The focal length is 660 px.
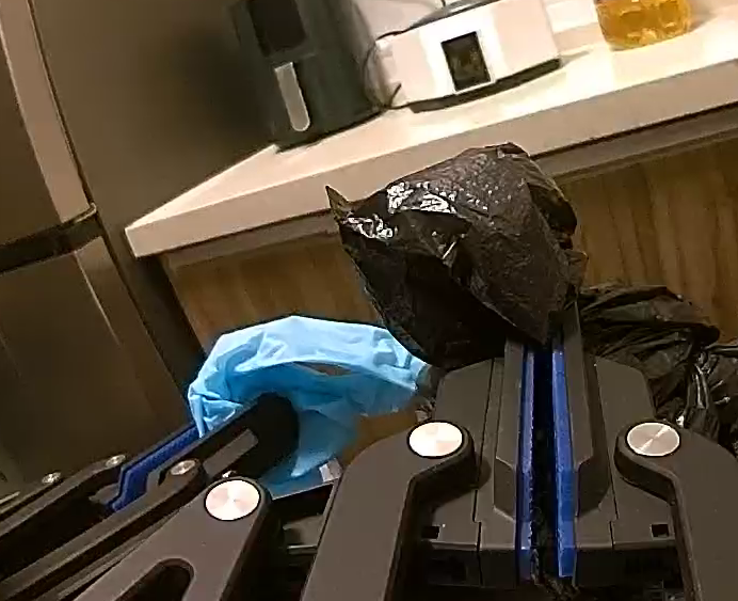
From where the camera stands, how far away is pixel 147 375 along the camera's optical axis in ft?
3.262

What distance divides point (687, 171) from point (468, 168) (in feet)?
2.133

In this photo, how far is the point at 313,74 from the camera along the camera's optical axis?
110.0cm

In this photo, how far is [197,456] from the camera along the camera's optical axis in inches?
6.28

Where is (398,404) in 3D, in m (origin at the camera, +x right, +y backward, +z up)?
(0.007, -0.183, -0.029)

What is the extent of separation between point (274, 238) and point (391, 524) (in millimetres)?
855

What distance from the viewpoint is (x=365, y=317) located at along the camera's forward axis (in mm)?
915

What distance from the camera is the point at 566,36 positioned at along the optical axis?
1.087m

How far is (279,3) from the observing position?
1.088m

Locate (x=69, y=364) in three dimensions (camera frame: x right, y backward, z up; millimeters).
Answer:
(-519, -1037, -132)

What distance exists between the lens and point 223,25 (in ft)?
4.174

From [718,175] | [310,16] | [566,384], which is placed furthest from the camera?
[310,16]

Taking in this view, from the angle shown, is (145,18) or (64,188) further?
(145,18)

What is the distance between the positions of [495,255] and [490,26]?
0.889 metres

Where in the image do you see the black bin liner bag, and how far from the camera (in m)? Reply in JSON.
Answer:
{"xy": [463, 254], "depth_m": 0.108}

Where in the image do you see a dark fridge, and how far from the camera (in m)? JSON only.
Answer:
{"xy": [4, 73], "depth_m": 0.815}

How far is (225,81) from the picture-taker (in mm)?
1272

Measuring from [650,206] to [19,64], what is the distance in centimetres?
89.4

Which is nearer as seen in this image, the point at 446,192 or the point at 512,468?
the point at 512,468
